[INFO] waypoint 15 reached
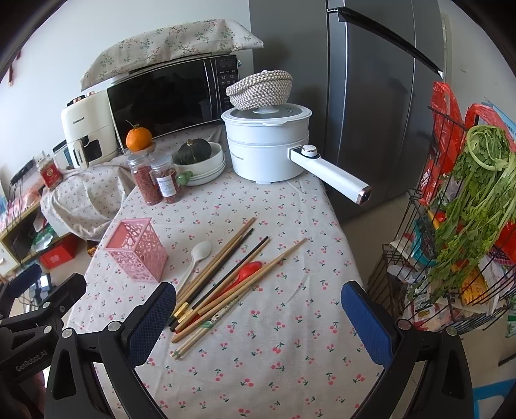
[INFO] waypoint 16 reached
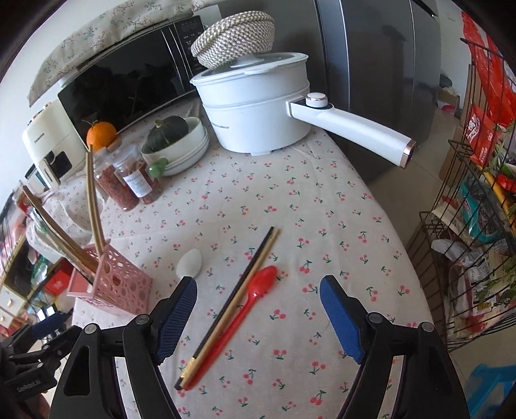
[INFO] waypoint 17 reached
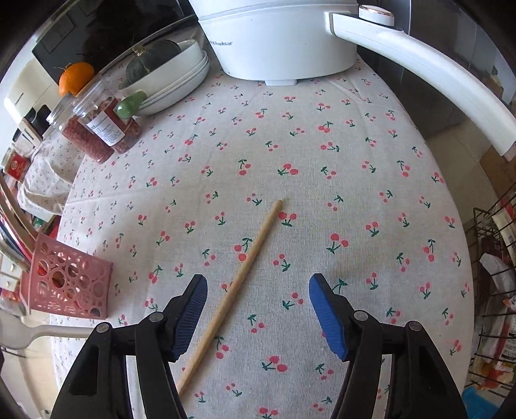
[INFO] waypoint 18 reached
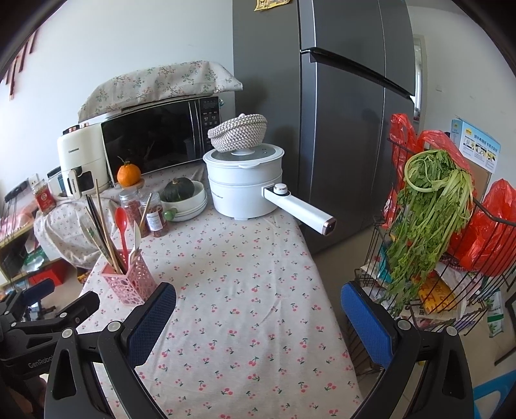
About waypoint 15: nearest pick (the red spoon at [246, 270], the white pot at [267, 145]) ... The red spoon
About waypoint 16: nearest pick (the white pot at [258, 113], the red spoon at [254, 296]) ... The red spoon
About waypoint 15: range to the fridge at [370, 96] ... 43 centimetres
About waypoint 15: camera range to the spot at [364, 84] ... 39 centimetres
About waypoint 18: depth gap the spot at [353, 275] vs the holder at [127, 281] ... 48 centimetres
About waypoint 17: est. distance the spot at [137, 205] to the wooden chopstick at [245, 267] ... 15 centimetres
